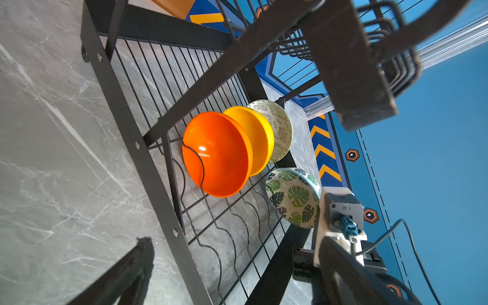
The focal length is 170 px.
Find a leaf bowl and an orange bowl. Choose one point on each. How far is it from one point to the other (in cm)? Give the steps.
Leaf bowl: pixel (292, 189), depth ≈ 34.7 cm
Orange bowl: pixel (214, 136), depth ≈ 25.0 cm
Difference across the image ≈ 17.3 cm
Depth difference = 34.7 - 25.0 = 9.7 cm
Total distance = sqrt(difference across the image^2 + depth difference^2) = sqrt(17.3^2 + 9.7^2) = 19.8 cm
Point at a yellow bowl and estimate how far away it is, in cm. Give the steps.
Location: (256, 126)
Edge pixels: (241, 106), (266, 164)
Apparent span = sqrt((266 - 241)^2 + (164 - 106)^2) = 63 px
Real span ≈ 9.0 cm
Distance = focal length * real span / apparent span = 170 * 9.0 / 63 = 24.3 cm
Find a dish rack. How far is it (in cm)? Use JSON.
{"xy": [173, 69], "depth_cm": 30.4}
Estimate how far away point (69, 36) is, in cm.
21.4
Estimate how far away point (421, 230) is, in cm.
48.1
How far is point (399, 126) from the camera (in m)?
0.55
